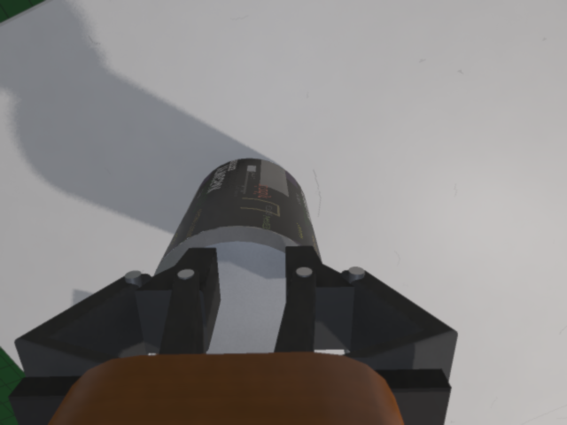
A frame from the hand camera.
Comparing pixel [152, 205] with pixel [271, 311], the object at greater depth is pixel [152, 205].
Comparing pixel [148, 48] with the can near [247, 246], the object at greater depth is pixel [148, 48].
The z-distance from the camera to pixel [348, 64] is 8.7 inches.
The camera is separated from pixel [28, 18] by 8.1 inches.
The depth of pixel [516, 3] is 8.3 inches.
